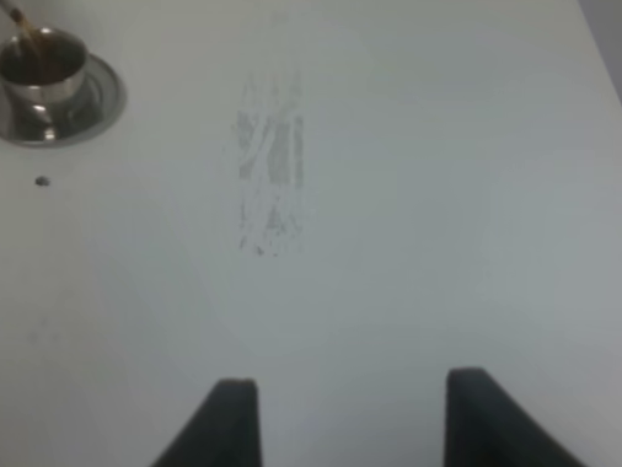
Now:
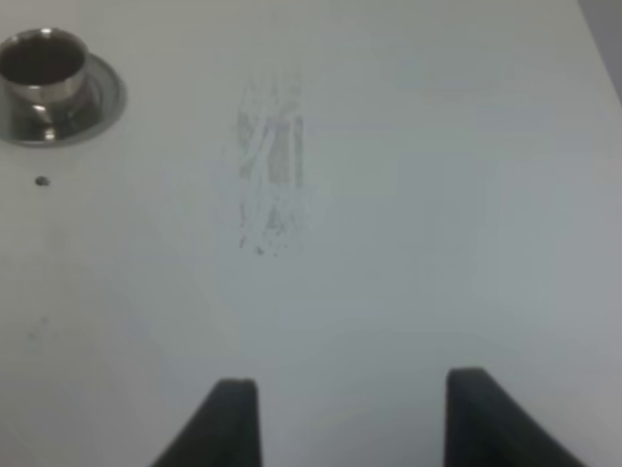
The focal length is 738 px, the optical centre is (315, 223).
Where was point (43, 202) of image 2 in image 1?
[43, 202]
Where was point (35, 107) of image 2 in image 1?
[35, 107]
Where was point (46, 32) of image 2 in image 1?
[45, 32]
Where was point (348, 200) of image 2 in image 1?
[348, 201]
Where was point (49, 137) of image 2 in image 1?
[49, 137]
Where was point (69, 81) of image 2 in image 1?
[69, 81]
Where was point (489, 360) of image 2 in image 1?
[489, 359]
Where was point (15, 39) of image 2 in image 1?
[15, 40]
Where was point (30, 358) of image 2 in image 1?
[30, 358]
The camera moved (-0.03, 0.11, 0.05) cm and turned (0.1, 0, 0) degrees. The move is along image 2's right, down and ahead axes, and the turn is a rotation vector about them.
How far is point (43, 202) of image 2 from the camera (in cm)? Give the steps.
Match in image 1: (43, 202)
Lens distortion: small
With the camera's turn undone = (43, 202) rotated by (-0.1, 0, 0) degrees = (43, 203)
Shift in y = 203 - 202 = 1 px, too small to triangulate
Depth by eye ≈ 44.6 cm
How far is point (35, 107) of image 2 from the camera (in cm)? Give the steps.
Match in image 1: (35, 107)
Lens distortion: small
With the camera's turn undone = (35, 107) rotated by (-0.1, 0, 0) degrees = (35, 108)
Shift in y = 108 - 107 = 1 px, too small to triangulate
Depth by eye ≈ 46.3 cm
